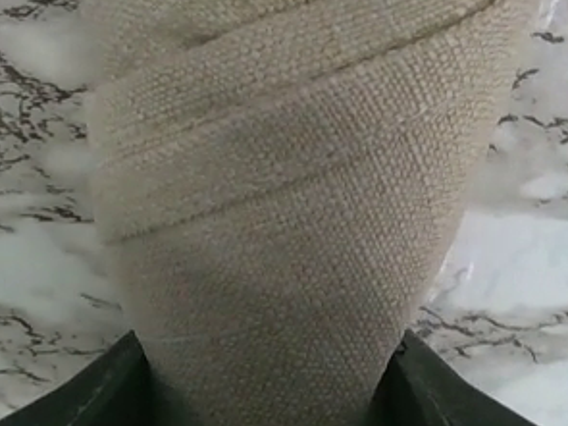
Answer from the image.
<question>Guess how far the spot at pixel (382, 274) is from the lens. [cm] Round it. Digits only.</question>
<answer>11</answer>
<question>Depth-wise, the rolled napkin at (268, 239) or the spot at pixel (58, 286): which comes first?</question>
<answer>rolled napkin at (268, 239)</answer>
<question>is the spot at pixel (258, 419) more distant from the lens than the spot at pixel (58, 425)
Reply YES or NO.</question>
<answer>YES</answer>
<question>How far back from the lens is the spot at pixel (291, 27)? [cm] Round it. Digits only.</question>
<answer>9</answer>
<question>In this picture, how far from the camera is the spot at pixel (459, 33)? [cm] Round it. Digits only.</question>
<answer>10</answer>
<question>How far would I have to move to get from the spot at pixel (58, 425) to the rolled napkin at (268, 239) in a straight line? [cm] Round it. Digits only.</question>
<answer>4</answer>
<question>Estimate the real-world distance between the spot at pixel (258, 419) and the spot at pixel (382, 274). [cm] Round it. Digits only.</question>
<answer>3</answer>
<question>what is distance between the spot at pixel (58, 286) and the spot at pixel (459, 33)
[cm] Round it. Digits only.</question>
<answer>9</answer>
